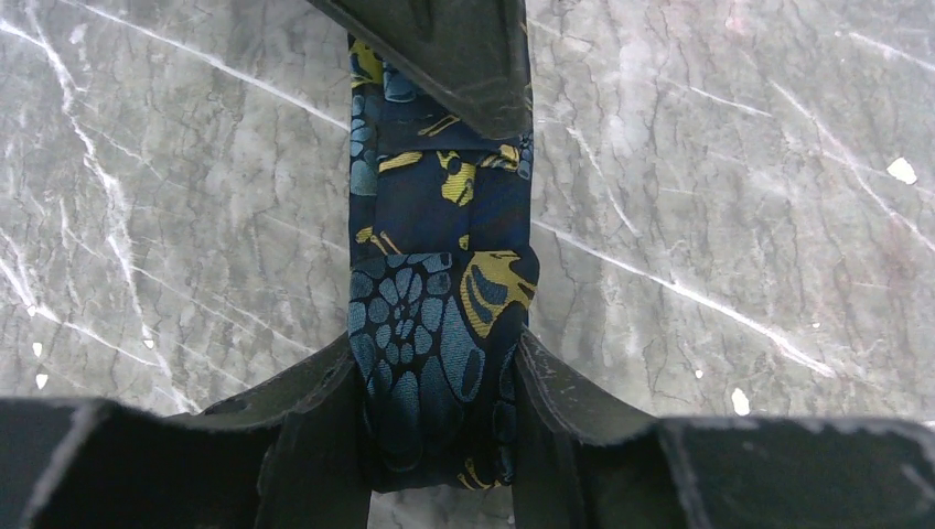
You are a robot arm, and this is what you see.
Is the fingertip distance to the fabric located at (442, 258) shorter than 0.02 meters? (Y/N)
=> N
